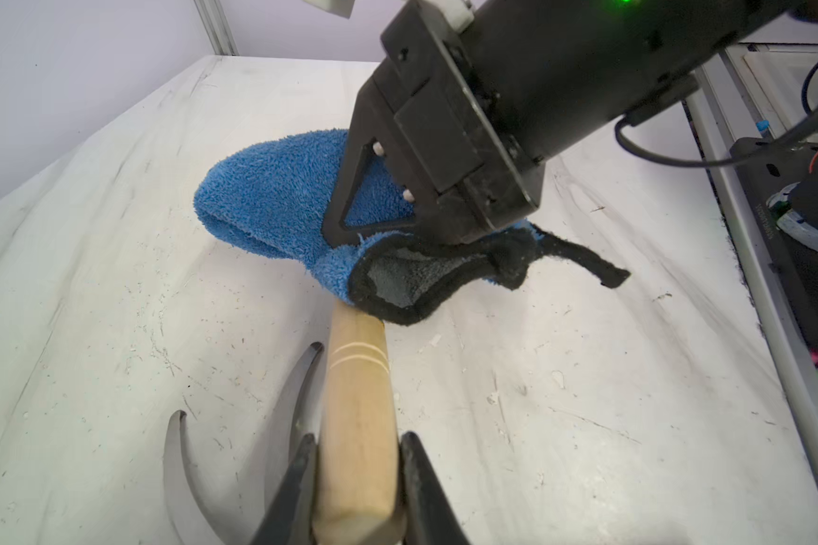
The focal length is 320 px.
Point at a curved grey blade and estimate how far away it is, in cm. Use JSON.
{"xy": [287, 420], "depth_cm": 19.2}
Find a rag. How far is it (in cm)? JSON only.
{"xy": [262, 196], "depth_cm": 16.3}
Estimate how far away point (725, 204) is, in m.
0.254
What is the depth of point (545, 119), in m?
0.100
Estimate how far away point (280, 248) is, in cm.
17.6
